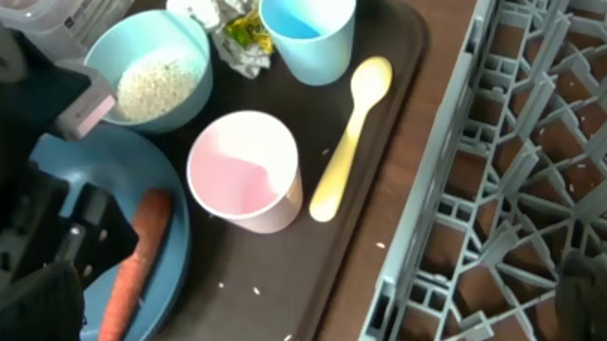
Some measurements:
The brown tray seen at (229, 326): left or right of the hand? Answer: left
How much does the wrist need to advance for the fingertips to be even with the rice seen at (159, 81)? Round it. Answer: around 36 cm
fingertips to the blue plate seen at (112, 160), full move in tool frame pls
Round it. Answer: left: 17 cm, down: 13 cm and forward: 29 cm
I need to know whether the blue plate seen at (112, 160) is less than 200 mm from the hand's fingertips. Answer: no
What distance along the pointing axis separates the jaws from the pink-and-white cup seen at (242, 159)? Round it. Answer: around 26 cm
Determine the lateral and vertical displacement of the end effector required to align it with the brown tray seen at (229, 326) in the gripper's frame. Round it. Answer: left: 6 cm and down: 22 cm
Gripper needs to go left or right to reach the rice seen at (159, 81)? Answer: left
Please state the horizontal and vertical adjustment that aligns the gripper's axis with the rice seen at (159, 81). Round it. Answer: left: 14 cm and down: 8 cm
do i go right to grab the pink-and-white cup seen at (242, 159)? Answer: no
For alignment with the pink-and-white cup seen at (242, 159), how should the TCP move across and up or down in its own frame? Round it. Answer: left: 5 cm and down: 11 cm
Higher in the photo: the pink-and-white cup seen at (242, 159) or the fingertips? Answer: the pink-and-white cup seen at (242, 159)
